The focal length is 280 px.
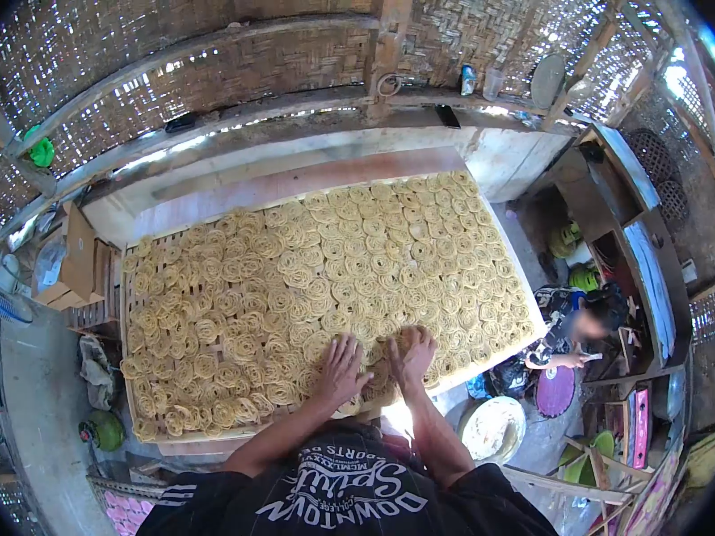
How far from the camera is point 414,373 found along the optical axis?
526 mm

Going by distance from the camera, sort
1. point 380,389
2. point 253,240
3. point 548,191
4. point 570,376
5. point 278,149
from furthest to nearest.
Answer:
point 548,191
point 570,376
point 278,149
point 253,240
point 380,389

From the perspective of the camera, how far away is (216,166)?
782 millimetres

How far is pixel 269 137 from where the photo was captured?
79.1cm

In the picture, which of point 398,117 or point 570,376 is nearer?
point 398,117

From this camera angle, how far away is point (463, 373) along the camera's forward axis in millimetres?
620

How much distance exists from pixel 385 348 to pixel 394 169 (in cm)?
57.2

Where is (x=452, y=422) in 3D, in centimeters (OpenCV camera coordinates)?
(47.7, 77.0, 115.1)

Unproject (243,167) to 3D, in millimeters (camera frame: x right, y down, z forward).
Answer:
(-417, -369, 902)

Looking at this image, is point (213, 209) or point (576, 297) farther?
point (576, 297)

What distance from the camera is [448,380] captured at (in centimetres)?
61.4

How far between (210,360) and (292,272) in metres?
0.30

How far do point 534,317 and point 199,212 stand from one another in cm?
106.2

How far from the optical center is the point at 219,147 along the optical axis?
0.76 m

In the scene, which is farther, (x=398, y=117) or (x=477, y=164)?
(x=477, y=164)

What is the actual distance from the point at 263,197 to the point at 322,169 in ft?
0.68

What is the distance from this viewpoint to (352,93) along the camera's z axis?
78.5 cm

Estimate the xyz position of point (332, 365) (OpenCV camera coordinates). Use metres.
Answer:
(-0.052, 0.206, 0.551)

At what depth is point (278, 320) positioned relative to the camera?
62.2 cm

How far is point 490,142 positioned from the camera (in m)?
1.10

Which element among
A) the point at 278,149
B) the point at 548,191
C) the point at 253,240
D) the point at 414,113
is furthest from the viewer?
the point at 548,191

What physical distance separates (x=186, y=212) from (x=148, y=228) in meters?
0.14

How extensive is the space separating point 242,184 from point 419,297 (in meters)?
0.62
